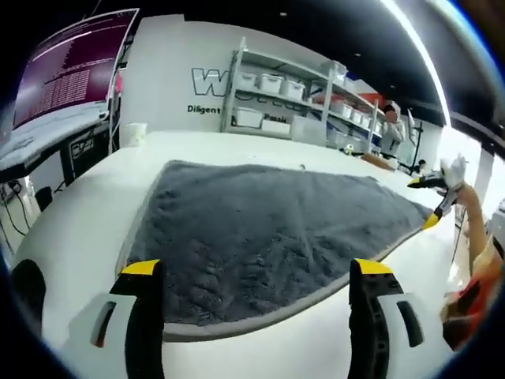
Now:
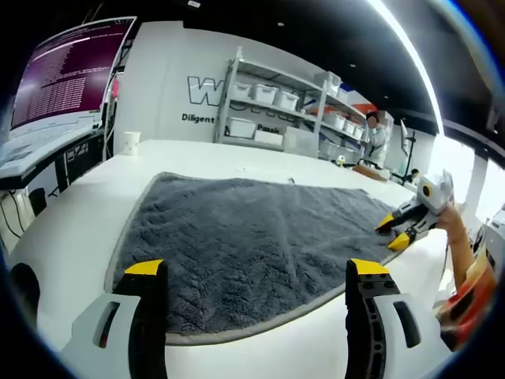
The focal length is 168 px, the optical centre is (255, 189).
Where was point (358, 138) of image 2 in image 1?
[366, 127]
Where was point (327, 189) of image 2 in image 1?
[337, 176]
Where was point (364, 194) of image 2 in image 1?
[374, 182]
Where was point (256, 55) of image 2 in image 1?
[260, 45]
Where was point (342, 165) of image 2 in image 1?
[350, 153]
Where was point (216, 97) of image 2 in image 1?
[221, 88]
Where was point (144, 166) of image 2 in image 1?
[153, 156]
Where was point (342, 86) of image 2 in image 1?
[347, 75]
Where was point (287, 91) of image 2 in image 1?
[293, 80]
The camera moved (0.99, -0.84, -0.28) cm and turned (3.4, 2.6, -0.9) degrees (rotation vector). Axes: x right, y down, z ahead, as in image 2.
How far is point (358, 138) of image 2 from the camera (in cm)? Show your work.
Match in image 1: (366, 127)
Lens distortion: too large to triangulate
Estimated depth: about 299.1 cm
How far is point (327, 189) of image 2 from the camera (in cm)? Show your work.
Match in image 1: (337, 176)
Lens distortion: too large to triangulate
Estimated depth: about 49.4 cm
